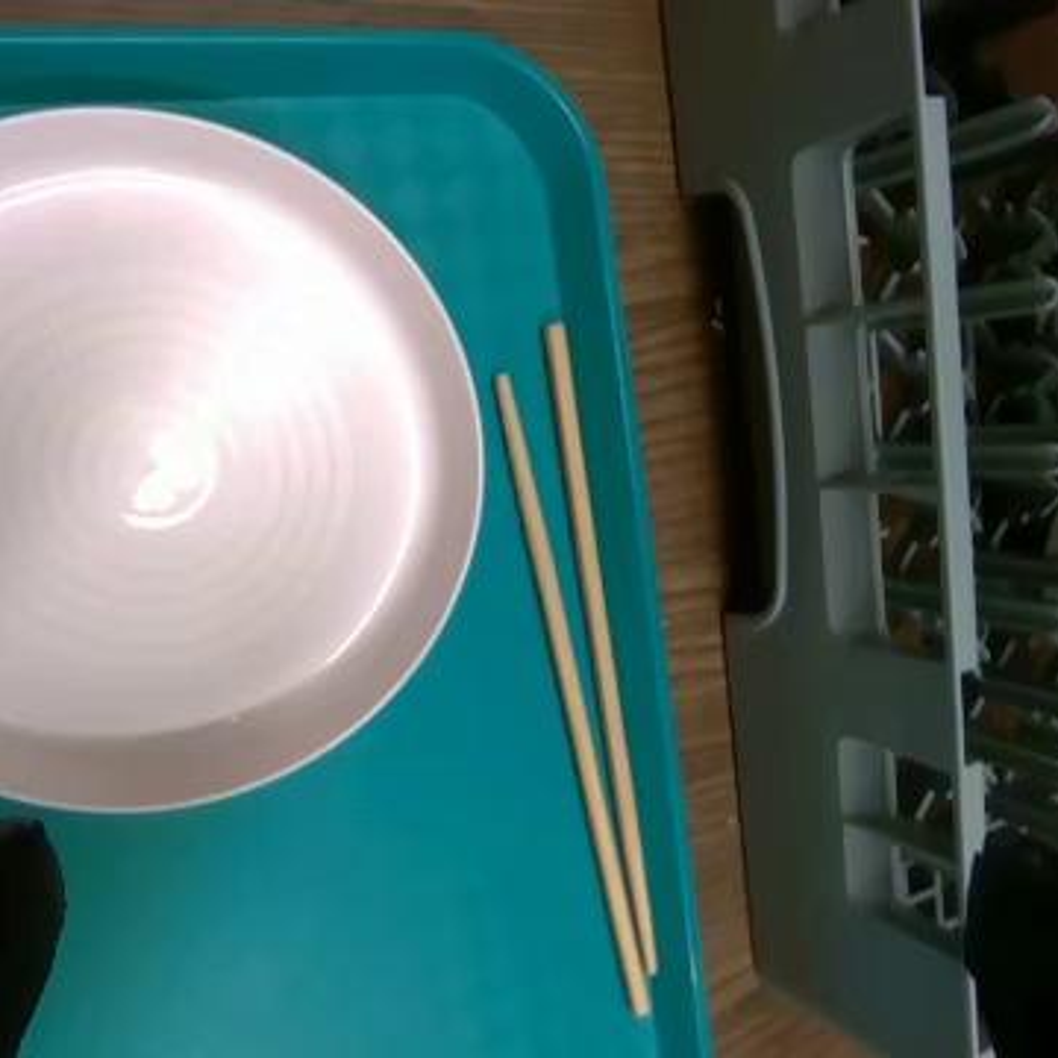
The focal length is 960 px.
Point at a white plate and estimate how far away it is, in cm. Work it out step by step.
Position in the image: (107, 424)
Edges: (107, 110), (107, 809)
Apparent size = 809 - 110 = 699 px
Physical size ~ 18.0 cm
Depth = focal length * physical size / apparent size = 960 * 18.0 / 699 = 24.7 cm
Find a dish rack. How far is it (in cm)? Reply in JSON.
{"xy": [988, 342], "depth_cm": 38.7}
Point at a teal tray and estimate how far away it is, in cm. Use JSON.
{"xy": [354, 912], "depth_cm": 30.6}
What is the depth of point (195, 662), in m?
0.273
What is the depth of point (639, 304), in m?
0.333
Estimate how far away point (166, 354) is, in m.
0.265
